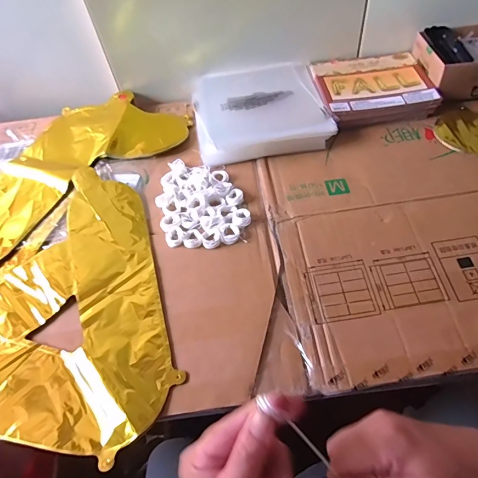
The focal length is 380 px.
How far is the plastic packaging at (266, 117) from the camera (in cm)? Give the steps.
Endpoints: (198, 142), (334, 120)
Actual size ≈ 24.1 cm
Size in the image = √((334 - 198)² + (142 - 120)²) = 138 px
Depth = focal length × actual size / size in the image = 380 × 24.1 / 138 = 66.4 cm
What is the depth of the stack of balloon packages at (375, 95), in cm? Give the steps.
Endpoints: (321, 96), (432, 83)
Actual size ≈ 20.2 cm
Size in the image = √((432 - 321)² + (96 - 83)²) = 112 px
Depth = focal length × actual size / size in the image = 380 × 20.2 / 112 = 68.5 cm
